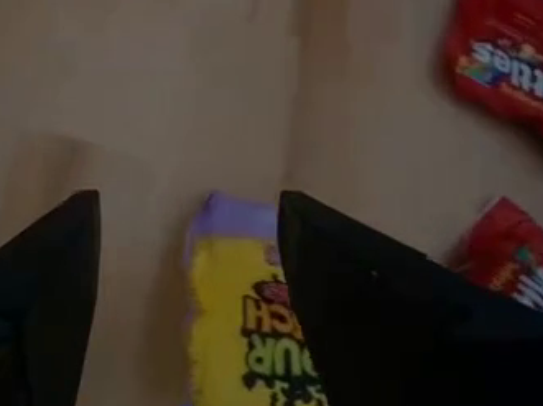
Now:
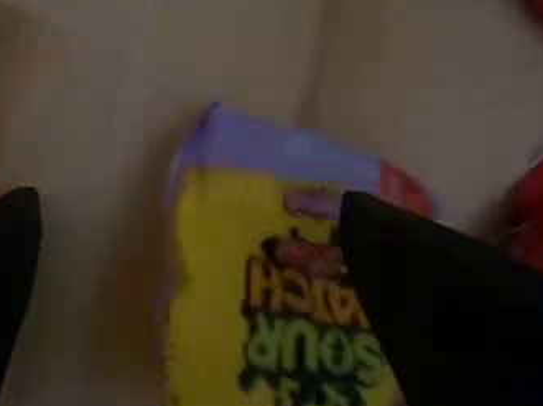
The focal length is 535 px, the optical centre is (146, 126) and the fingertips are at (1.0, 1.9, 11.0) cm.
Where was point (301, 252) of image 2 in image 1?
[282, 291]
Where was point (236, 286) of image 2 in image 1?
[236, 315]
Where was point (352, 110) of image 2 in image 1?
[321, 187]
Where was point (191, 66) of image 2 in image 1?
[198, 167]
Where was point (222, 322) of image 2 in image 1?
[228, 340]
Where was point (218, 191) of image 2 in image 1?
[219, 251]
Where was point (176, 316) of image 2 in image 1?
[196, 335]
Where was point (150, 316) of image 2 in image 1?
[182, 344]
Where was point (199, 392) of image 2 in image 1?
[216, 387]
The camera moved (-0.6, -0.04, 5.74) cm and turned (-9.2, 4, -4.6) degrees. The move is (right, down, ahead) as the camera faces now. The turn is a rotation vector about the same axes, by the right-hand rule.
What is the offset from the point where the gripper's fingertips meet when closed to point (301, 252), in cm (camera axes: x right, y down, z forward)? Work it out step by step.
Same point in image 1: (282, 291)
Lens distortion: small
With the camera's turn undone = (282, 291) rotated by (9.2, -4, 4.6) degrees = (229, 207)
Shift in x = 229 - 301 = -72 px
Pixels from centre = 229 - 146 = 83 px
Depth = (focal length * move right - pixels from centre * move ahead) / shift = (535 * (-0.6) - 83 * 5.74) / (-72) = (-321 - 476.42) / (-72) = -797.42 / (-72) = 11.1 cm
Right of the camera = (x - centre x) * depth / focal length = (301 - 146) * 11.1 / 535 = 3.2 cm
Down from the camera = (y - centre y) * depth / focal length = (252 - 126) * 11.1 / 535 = 2.6 cm
Offset = (right, down, depth) - fingertips = (3.2, 2.6, 11.1) - (1.0, 1.9, 11.0) = (2.2, 0.7, 0.1) cm
Between the fingers? maybe
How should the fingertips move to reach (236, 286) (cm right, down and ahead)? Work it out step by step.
Same point in image 1: (236, 315)
Lens distortion: small
With the camera's turn undone = (236, 315) rotated by (9.2, -4, 4.6) degrees = (184, 226)
Shift in y = 226 - 286 = -60 px
Pixels from centre = 226 - 126 = 100 px
Depth = (focal length * move down - pixels from centre * move ahead) / shift = (535 * (-0.04) - 100 * 5.74) / (-60) = (-21.4 - 574) / (-60) = -595.4 / (-60) = 9.9 cm
Right of the camera = (x - centre x) * depth / focal length = (236 - 146) * 9.9 / 535 = 1.7 cm
Down from the camera = (y - centre y) * depth / focal length = (286 - 126) * 9.9 / 535 = 3.0 cm
Offset = (right, down, depth) - fingertips = (1.7, 3.0, 9.9) - (1.0, 1.9, 11.0) = (0.7, 1.1, -1.1) cm
Between the fingers? yes
